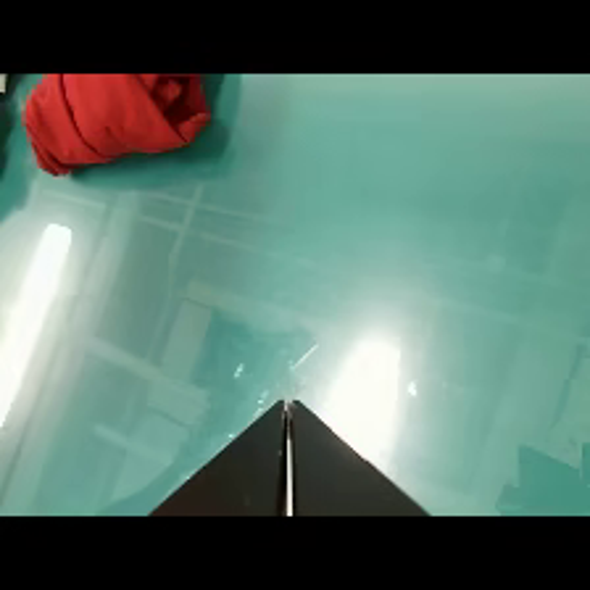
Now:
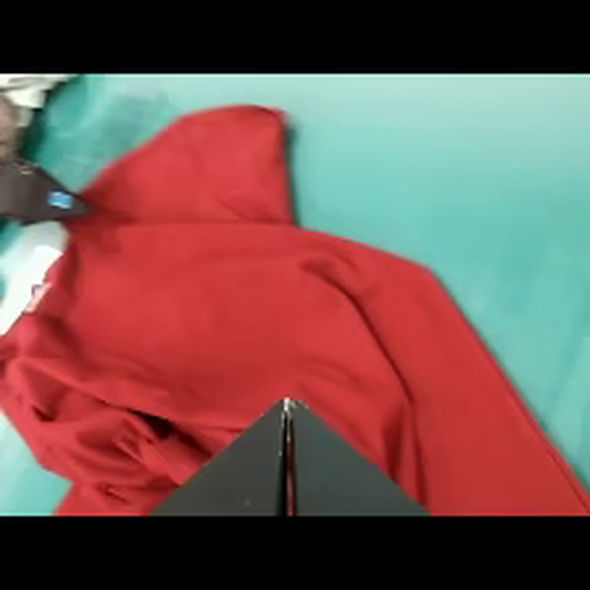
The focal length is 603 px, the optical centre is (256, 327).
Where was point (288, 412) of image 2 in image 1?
on the gripper
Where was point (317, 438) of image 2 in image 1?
on the gripper
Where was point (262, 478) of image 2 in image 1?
on the gripper
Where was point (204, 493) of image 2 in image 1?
on the gripper
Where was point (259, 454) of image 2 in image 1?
on the gripper
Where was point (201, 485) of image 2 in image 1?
on the gripper
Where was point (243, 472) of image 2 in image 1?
on the gripper
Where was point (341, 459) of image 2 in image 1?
on the gripper
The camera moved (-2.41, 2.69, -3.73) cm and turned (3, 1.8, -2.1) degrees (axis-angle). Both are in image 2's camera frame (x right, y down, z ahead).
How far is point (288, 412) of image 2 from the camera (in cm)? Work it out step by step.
Same point in image 1: it moves with the camera, so can't triangulate
Depth ~ 15.6 cm
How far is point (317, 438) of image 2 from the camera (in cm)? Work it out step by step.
Same point in image 1: it moves with the camera, so can't triangulate
Depth ~ 13.7 cm
